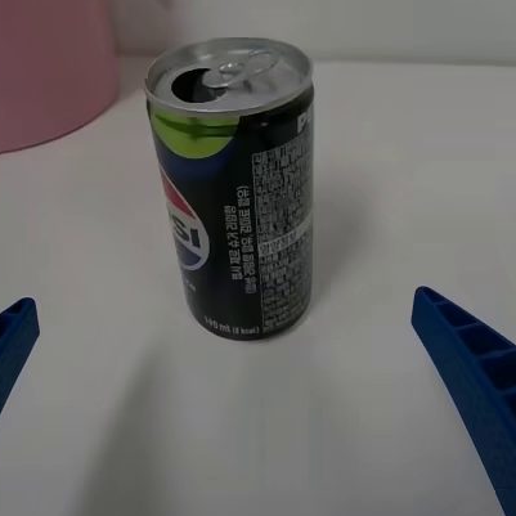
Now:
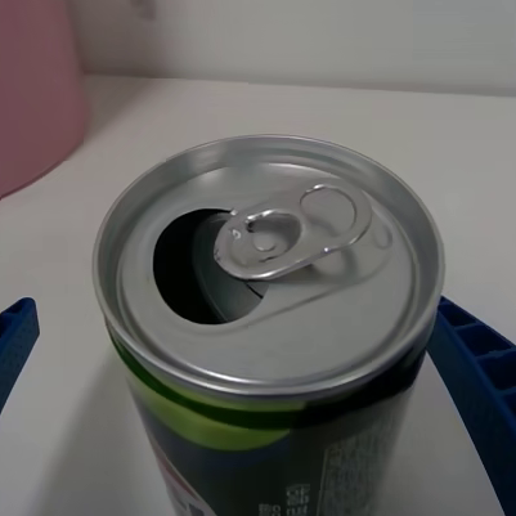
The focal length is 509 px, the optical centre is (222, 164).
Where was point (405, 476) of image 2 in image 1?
[337, 284]
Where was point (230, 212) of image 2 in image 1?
[210, 71]
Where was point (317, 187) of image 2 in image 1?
[255, 53]
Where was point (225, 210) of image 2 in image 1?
[207, 70]
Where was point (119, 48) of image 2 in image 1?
[142, 33]
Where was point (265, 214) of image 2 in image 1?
[229, 66]
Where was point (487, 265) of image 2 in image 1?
[415, 171]
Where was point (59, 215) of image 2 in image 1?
[99, 149]
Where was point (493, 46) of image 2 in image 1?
[441, 22]
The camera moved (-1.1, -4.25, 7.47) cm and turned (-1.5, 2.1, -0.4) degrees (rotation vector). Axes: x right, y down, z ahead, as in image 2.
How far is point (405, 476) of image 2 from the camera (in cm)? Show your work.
Same point in image 1: (337, 284)
Lens distortion: too large to triangulate
Depth ≈ 14.0 cm
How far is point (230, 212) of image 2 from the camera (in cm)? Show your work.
Same point in image 1: (210, 71)
Lens distortion: small
Corrected for the turn = (210, 71) rotated by (1.5, -2.1, 0.4) degrees = (192, 57)
Parallax in y = 57 − 212 = -155 px
Pixels from centre = 57 − 164 = -107 px
Depth = (focal length × move down − pixels from centre × move ahead) ÷ parallax = (509 × (-4.25) − (-107) × 7.47) ÷ (-155) = (-2163.25 − (-799.29)) ÷ (-155) = -1363.96 ÷ (-155) = 8.8 cm
